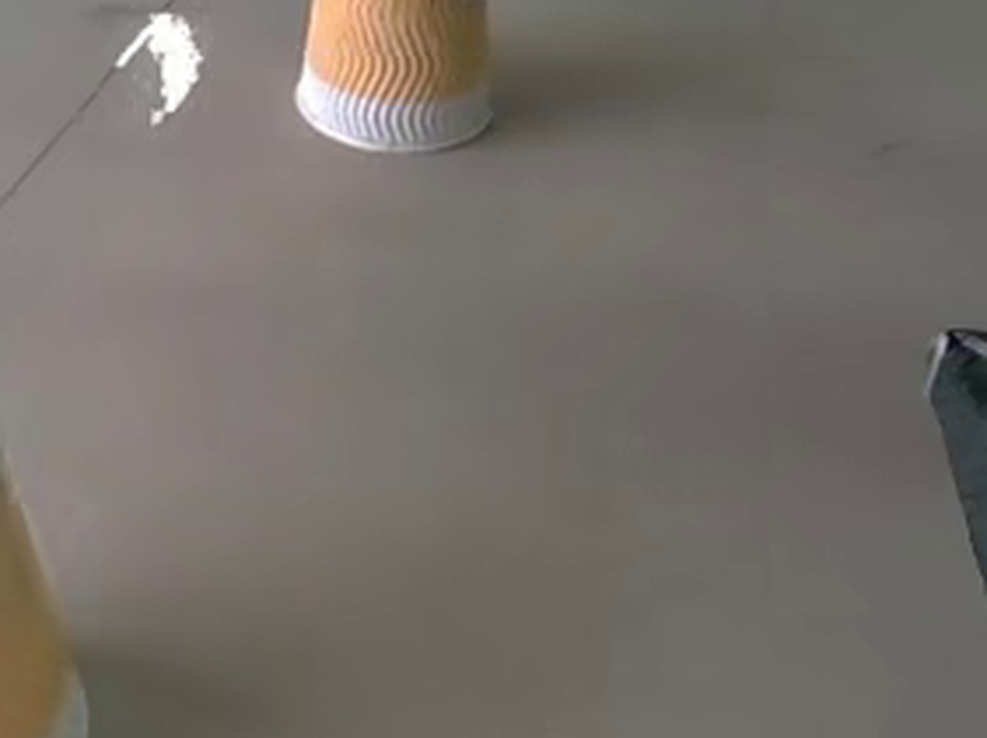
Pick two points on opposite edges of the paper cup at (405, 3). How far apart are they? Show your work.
Physical span ≈ 5.9 cm
Edge pixels: (313, 3), (484, 3)
Span in pixels = 484 - 313 = 171 px
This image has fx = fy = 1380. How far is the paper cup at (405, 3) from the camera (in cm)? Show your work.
Depth = focal length · physical span / span in pixels = 1380 · 5.9 / 171 = 47.6 cm
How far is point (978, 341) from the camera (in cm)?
10.0
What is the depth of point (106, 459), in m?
0.369
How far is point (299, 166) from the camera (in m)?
0.483
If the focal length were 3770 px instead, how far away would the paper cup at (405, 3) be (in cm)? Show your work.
Depth = focal length · physical span / span in pixels = 3770 · 5.9 / 171 = 130.1 cm
